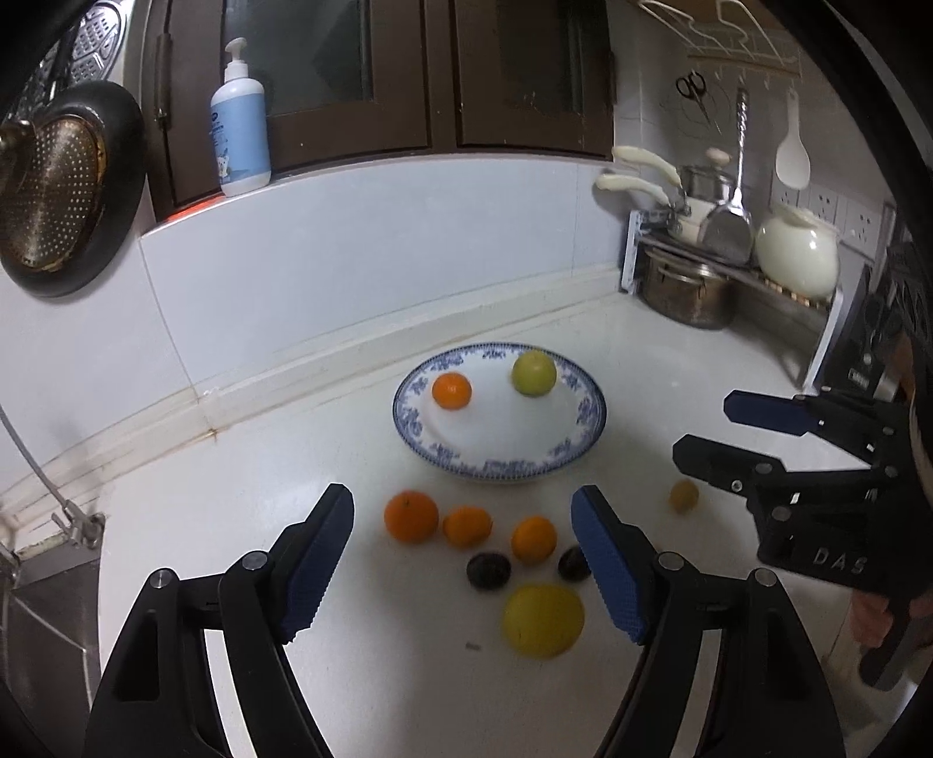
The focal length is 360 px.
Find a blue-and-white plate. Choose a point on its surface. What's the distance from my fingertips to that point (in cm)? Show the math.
Where the fingertips would meet: at (460, 488), depth ≈ 13.1 cm
Blue-and-white plate: at (507, 435), depth ≈ 33.6 cm
Ahead = object depth − fingertip depth = 33.6 − 13.1 = 20.5 cm
Right of the fingertips ≈ 4.3 cm
Down from the fingertips ≈ 0.3 cm
Distance = √(ahead² + right² + down²) = √(20.5² + 4.3² + 0.3²) = 20.9 cm
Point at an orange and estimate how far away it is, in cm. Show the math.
Position in the image: (409, 514)
Edges: (383, 517), (438, 517)
Apparent span = 438 − 383 = 55 px
True span ≈ 3.9 cm
Distance from the camera = focal length × true span ÷ apparent span = 360 × 3.9 ÷ 55 = 25.5 cm
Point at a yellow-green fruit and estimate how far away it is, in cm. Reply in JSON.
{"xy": [542, 617], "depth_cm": 16.3}
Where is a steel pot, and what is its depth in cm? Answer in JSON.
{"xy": [685, 290], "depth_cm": 48.2}
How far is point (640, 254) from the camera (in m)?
0.555
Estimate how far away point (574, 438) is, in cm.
31.7
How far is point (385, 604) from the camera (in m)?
0.211
